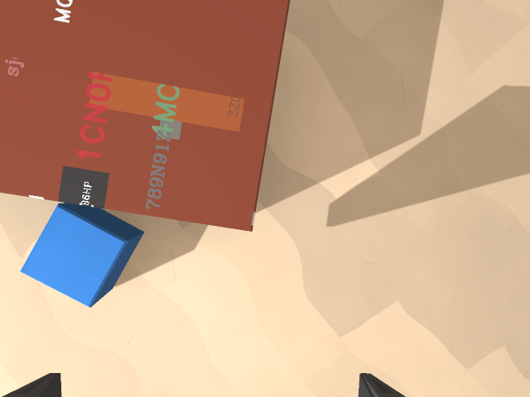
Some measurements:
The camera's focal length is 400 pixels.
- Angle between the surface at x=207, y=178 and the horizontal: 0 deg
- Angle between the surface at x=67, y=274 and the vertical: 90 deg
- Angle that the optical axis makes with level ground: 85 deg
